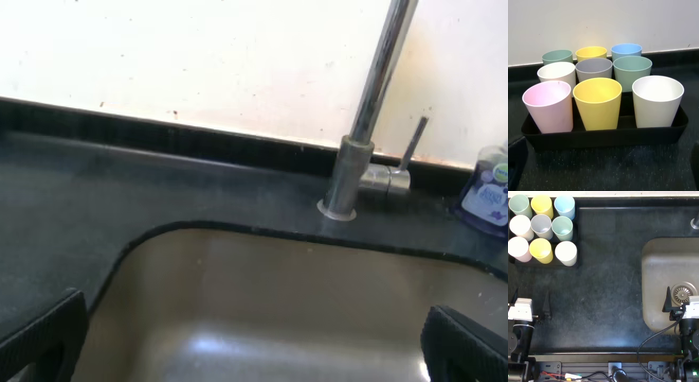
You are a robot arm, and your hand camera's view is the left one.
Query: Exercise: find the lateral displacement from the fingertips to the soap bottle @ (503, 186). Measure in inches.
Result: right: 11.6 in
Query: What's the straight-line gap from fingertip to the faucet @ (372, 106)? Measure in inches.
Result: 12.4 in
Query: How far ahead of the fingertips, along the gripper's axis, is the soap bottle @ (503, 186)? Measure in inches.
Result: 12.0 in
